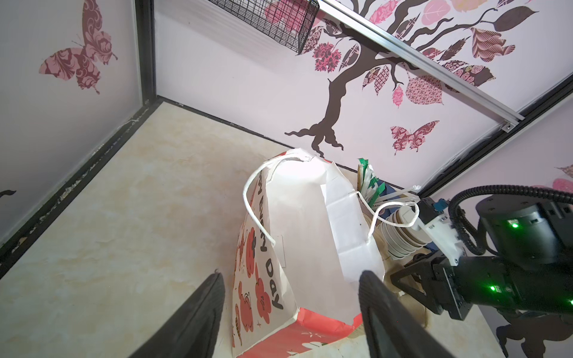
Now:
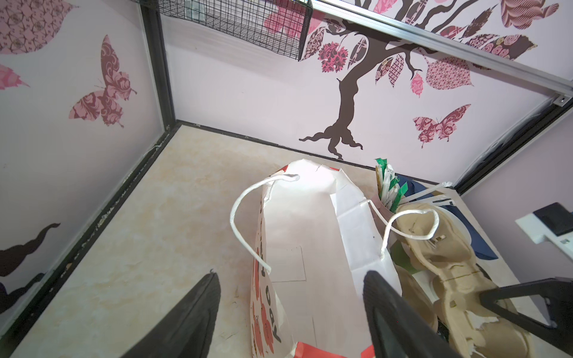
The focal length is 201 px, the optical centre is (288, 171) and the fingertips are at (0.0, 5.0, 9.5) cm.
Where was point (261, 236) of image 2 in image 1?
[261, 214]
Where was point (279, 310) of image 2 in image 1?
[283, 280]
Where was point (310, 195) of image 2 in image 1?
[300, 185]
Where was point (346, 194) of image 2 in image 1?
[336, 185]
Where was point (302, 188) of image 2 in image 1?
[293, 177]
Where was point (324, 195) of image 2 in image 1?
[313, 185]
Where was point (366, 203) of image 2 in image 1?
[354, 194]
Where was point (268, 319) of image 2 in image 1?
[266, 291]
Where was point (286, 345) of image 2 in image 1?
[289, 311]
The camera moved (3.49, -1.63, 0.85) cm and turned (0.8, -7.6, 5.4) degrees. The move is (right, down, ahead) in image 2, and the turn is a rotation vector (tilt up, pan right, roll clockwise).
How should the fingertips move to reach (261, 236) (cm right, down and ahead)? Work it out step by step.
Match in image 1: (261, 214)
Lens distortion: small
With the camera's turn undone = (261, 214) rotated by (-0.8, 7.6, -5.4) degrees = (292, 218)
Disparity in x = 292 - 261 = 31 px
Pixels from centre = 292 - 288 = 4 px
Depth = (focal length * move right - pixels from centre * move ahead) / disparity = (201 * 3.49 - 4 * 0.85) / 31 = (701.49 - 3.4) / 31 = 698.09 / 31 = 22.5 cm
Right of the camera ~ -3.1 cm
Down from the camera ~ 6.8 cm
Offset = (right, down, depth) - fingertips = (-3.1, 6.8, 22.5) - (0.0, 5.0, 9.5) = (-3.1, 1.8, 13.0) cm
Would the fingertips close on that exact spot? no
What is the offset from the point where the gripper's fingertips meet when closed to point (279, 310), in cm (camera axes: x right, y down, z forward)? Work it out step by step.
Match in image 1: (283, 280)
Lens distortion: small
With the camera's turn undone = (283, 280) rotated by (-0.8, 7.6, -5.4) degrees = (320, 283)
Disparity in x = 320 - 279 = 41 px
Pixels from centre = 320 - 288 = 32 px
Depth = (focal length * move right - pixels from centre * move ahead) / disparity = (201 * 3.49 - 32 * 0.85) / 41 = (701.49 - 27.2) / 41 = 674.29 / 41 = 16.4 cm
Right of the camera ~ -0.7 cm
Down from the camera ~ 10.6 cm
Offset = (right, down, depth) - fingertips = (-0.7, 10.6, 16.4) - (0.0, 5.0, 9.5) = (-0.7, 5.6, 6.9) cm
Would the fingertips close on that exact spot? no
